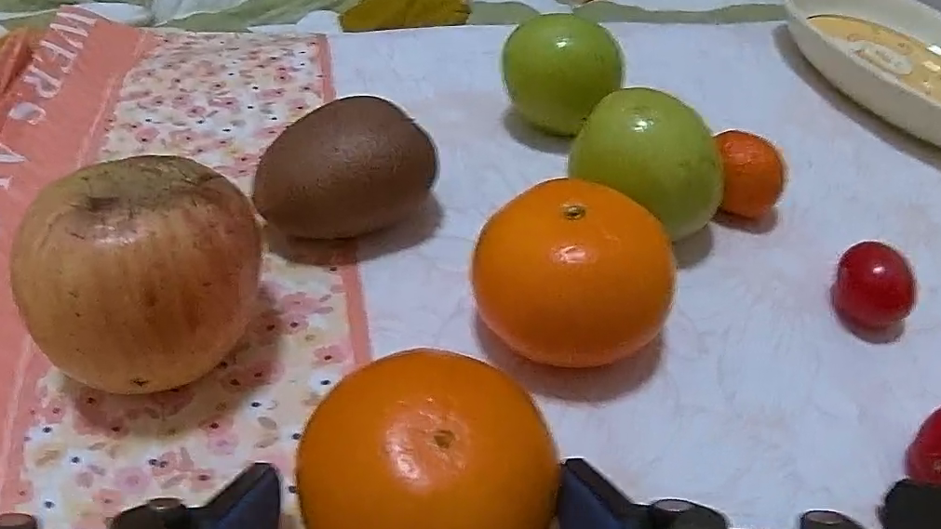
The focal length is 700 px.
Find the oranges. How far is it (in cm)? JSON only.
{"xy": [429, 481], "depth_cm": 12.7}
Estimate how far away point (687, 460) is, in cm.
18.4
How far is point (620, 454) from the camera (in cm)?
18.6
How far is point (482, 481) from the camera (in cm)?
12.8
